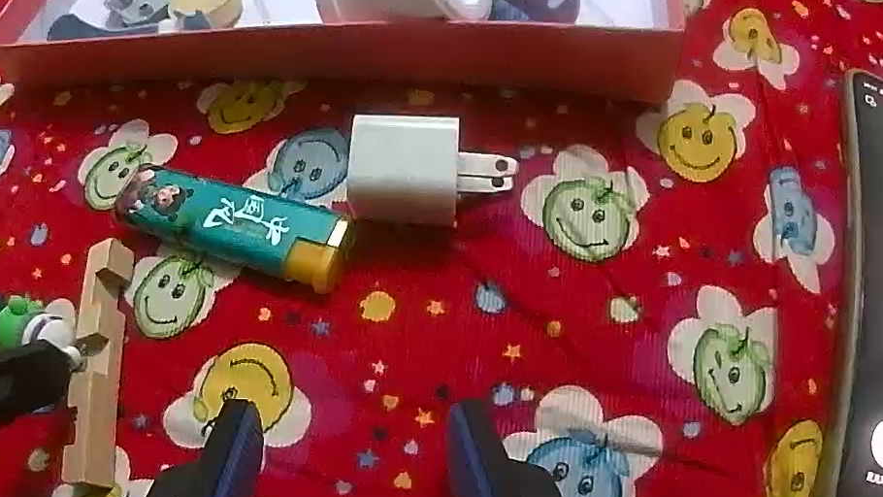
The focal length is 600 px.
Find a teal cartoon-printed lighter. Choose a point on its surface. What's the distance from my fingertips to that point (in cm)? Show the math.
Where the fingertips would meet: at (363, 427), depth ~ 12.9 cm
Teal cartoon-printed lighter: at (284, 238), depth ~ 16.3 cm
Ahead = object depth - fingertip depth = 16.3 - 12.9 = 3.4 cm
Right of the fingertips ~ -2.1 cm
Down from the fingertips ~ -4.3 cm
Straight-line distance = sqrt(ahead**2 + right**2 + down**2) = sqrt(3.4**2 + (-2.1)**2 + (-4.3)**2) = 5.9 cm
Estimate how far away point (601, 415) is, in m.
0.133
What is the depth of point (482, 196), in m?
0.167
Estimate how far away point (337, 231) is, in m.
0.162
